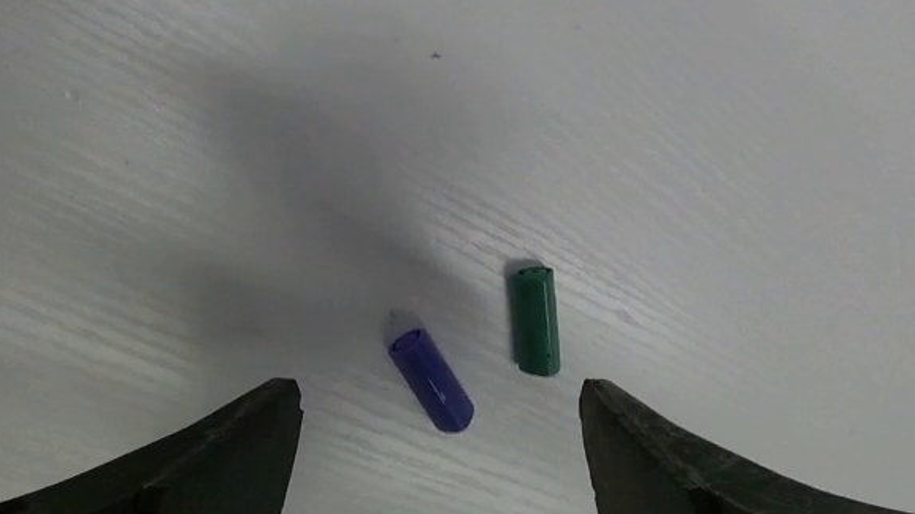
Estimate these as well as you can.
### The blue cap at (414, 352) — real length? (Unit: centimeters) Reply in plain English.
It comes to about 3.2 cm.

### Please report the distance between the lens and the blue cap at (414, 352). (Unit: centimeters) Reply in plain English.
Roughly 16.9 cm from the viewpoint.

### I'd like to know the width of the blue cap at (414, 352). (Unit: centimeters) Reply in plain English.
Probably around 1.2 cm.

